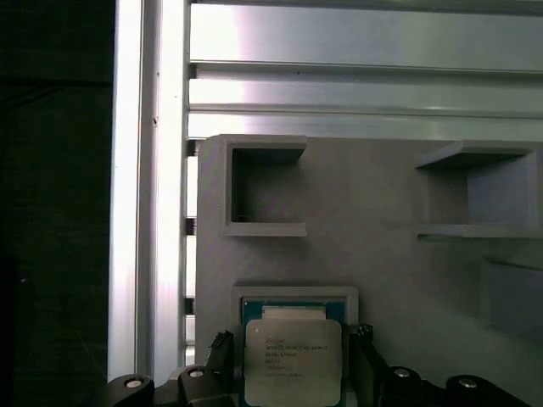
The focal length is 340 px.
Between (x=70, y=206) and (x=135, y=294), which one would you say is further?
(x=70, y=206)

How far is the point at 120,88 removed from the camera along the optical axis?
16.9 cm

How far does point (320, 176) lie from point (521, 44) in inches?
5.20

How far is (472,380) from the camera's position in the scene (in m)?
0.103

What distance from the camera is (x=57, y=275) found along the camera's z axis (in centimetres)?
96.9

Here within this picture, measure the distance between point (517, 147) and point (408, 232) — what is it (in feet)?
0.191

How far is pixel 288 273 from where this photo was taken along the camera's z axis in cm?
16.5

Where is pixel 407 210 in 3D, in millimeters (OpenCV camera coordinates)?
(68, 1, 167)

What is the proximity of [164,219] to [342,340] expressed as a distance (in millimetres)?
103

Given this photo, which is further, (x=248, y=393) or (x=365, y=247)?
(x=365, y=247)

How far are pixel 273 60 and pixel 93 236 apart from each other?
38.16 inches

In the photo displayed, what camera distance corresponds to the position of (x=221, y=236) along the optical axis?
16.4 cm

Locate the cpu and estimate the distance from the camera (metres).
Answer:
[293,365], 0.145 metres

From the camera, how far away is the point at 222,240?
0.539 feet

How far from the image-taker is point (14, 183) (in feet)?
3.204

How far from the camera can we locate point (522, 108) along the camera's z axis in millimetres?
179

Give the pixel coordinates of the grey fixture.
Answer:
[373, 186]

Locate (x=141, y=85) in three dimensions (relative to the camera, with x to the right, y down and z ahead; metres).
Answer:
(-0.066, -0.063, 0.170)
